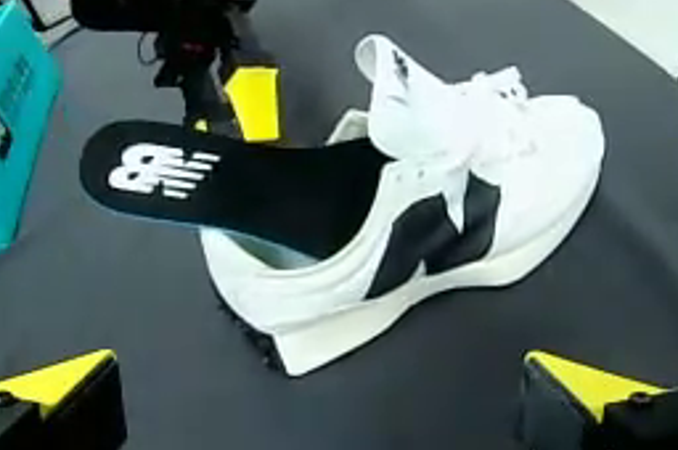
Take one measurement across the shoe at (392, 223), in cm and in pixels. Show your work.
Actual span ≈ 24.3 cm
Opposite edges: (279, 358), (516, 77)
Span in the image = √((516 - 279)² + (358 - 77)²) = 368 px
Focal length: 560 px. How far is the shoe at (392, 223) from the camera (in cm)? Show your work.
Distance from the camera = focal length × actual span / span in the image = 560 × 24.3 / 368 = 37.0 cm
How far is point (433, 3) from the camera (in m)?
0.66
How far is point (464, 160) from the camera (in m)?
0.33
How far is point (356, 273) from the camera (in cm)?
31.3
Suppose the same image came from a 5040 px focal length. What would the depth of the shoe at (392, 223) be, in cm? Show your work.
Distance from the camera = focal length × actual span / span in the image = 5040 × 24.3 / 368 = 332.8 cm
